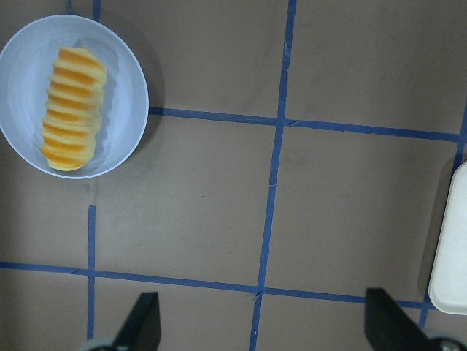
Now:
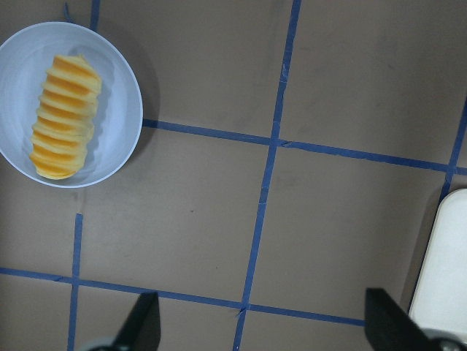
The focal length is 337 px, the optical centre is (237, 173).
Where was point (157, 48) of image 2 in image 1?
[159, 35]
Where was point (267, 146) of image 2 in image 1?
[274, 127]
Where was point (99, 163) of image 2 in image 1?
[109, 153]
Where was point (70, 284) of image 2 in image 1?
[86, 277]
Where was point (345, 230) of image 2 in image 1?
[358, 207]
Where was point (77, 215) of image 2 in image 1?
[90, 206]
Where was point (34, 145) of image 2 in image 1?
[44, 137]
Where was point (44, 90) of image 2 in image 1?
[52, 82]
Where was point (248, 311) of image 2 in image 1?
[264, 295]
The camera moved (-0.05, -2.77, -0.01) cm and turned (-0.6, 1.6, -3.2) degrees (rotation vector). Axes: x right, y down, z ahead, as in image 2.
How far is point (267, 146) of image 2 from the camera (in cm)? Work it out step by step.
In image 1: (274, 127)
Lens distortion: small
Without the rotation = (274, 127) rotated by (0.6, -1.6, 3.2) degrees = (267, 125)
Disparity in y = 125 - 146 = -21 px
Pixels from centre = 125 - 173 = -48 px
Depth = (focal length · move down - pixels from centre · move ahead) / disparity = (337 · (-2.77) - (-48) · (-0.01)) / (-21) = (-933.49 - 0.48) / (-21) = -933.97 / (-21) = 44.5 cm
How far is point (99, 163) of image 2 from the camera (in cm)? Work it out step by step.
In image 1: (109, 153)
Lens distortion: small
Without the rotation = (109, 153) rotated by (0.6, -1.6, 3.2) degrees = (99, 142)
Disparity in y = 142 - 163 = -21 px
Pixels from centre = 142 - 173 = -31 px
Depth = (focal length · move down - pixels from centre · move ahead) / disparity = (337 · (-2.77) - (-31) · (-0.01)) / (-21) = (-933.49 - 0.31) / (-21) = -933.8 / (-21) = 44.5 cm
